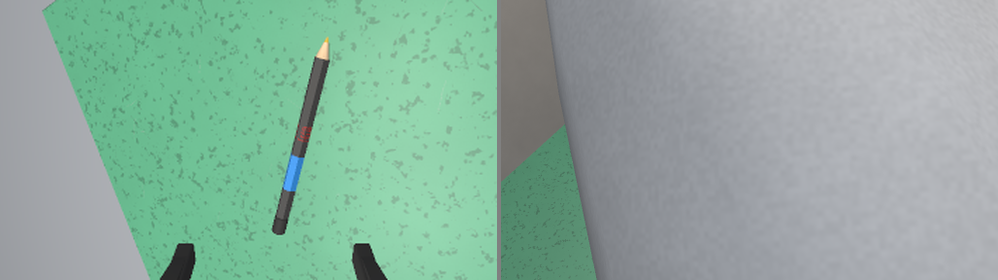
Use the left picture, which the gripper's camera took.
Question: left or right to line up w/ the pencil?
Answer: right

Question: If the hand keeps moving straight where it points, how far until the fingertips are level with the pencil (cm)?
Answer: 8.8cm

